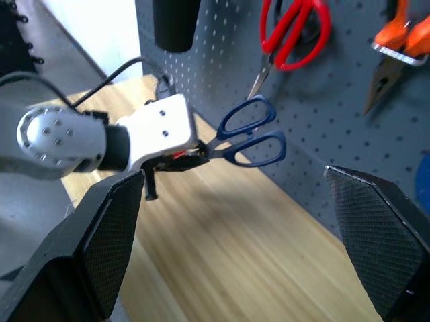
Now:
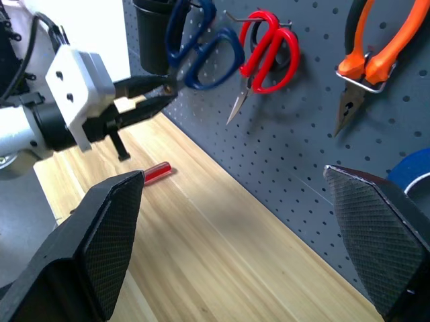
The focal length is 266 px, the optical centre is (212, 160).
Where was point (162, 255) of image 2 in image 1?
[180, 238]
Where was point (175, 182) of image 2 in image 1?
hidden
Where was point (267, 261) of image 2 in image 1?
[285, 245]
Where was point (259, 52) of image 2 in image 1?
[284, 26]
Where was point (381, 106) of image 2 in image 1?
[421, 80]
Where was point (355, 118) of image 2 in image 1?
[389, 95]
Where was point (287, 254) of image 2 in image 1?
[306, 238]
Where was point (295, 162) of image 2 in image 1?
[318, 144]
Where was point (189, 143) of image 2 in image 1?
[203, 125]
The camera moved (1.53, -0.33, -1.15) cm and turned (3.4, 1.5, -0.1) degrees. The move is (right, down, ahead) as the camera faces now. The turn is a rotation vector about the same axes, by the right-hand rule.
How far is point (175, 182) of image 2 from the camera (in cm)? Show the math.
Same point in image 1: hidden, so can't triangulate
Depth ≈ 48.7 cm
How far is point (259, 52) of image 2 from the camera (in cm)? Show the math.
Same point in image 1: (284, 26)
Lens distortion: small
Corrected for the turn = (284, 26) rotated by (-3.4, -1.5, 0.1) degrees = (275, 46)
Shift in x = 275 − 259 = 16 px
Pixels from centre = 275 − 212 = 63 px
Depth = (focal length × move right − pixels from centre × move ahead) ÷ shift = (266 × 1.53 − 63 × (-1.15)) ÷ 16 = (406.98 − (-72.45)) ÷ 16 = 479.43 ÷ 16 = 30.0 cm
